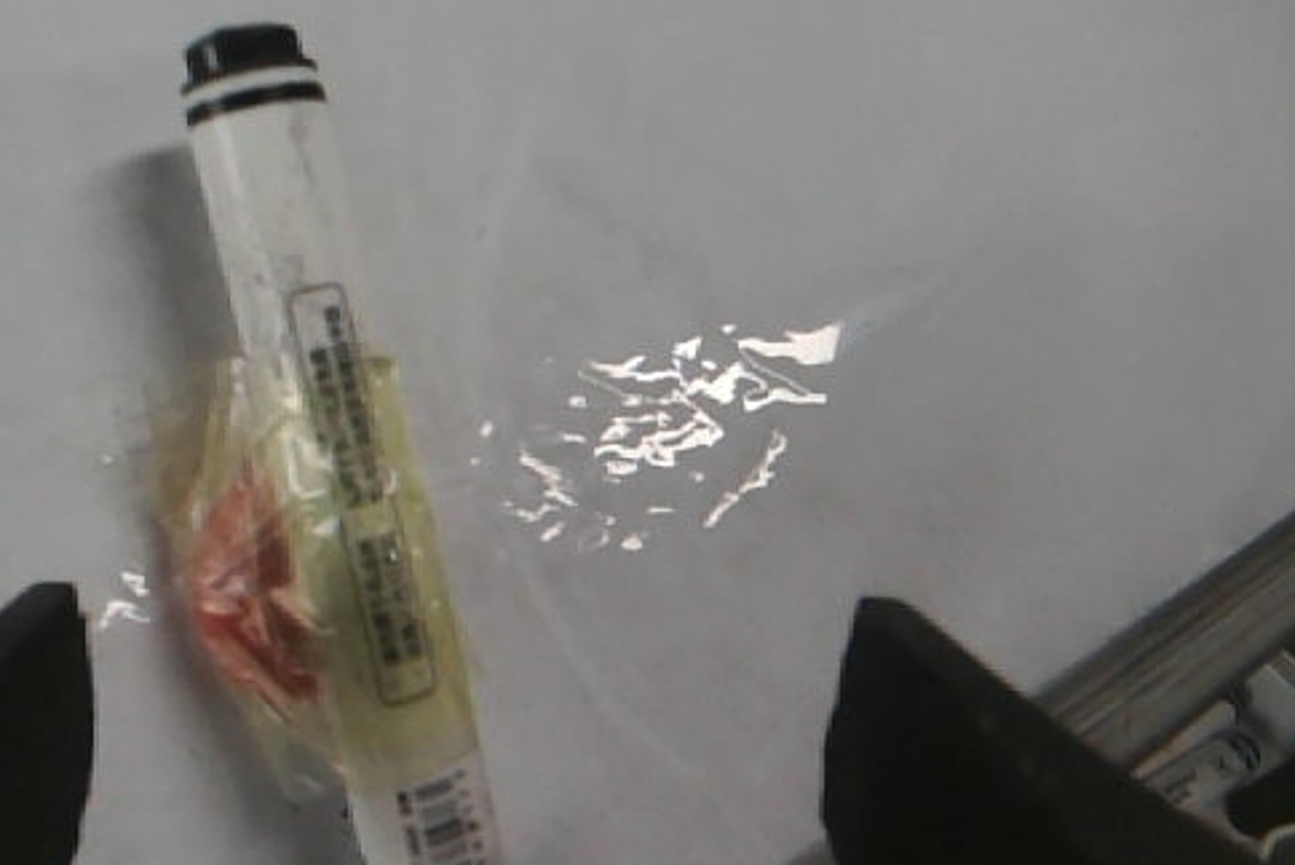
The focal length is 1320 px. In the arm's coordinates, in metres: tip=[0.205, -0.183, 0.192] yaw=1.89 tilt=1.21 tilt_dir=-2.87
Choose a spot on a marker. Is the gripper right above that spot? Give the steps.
Marker: pixel (333, 526)
Going straight down, the gripper lands at: (421, 832)
Gap right in the image: about -0.012 m
Gap up in the image: about 0.020 m
Image right, in the arm's axes = (cos(yaw), sin(yaw)) = (cos(1.89), sin(1.89)) = (-0.314, 0.949)
Image up, in the arm's axes = (-sin(yaw), cos(yaw)) = (-0.949, -0.314)
Move = gap right * image right + gap up * image up = -0.012 * (-0.314, 0.949) + 0.020 * (-0.949, -0.314) = (-0.015, -0.018) m
New position = tip + move = (0.205, -0.183) + (-0.015, -0.018) = (0.190, -0.201) m
Length of the move = sqrt((-0.015)^2 + (-0.018)^2) = 0.023 m
Lined up (within 0.02 m)? 0.023 >= 0.02, so no
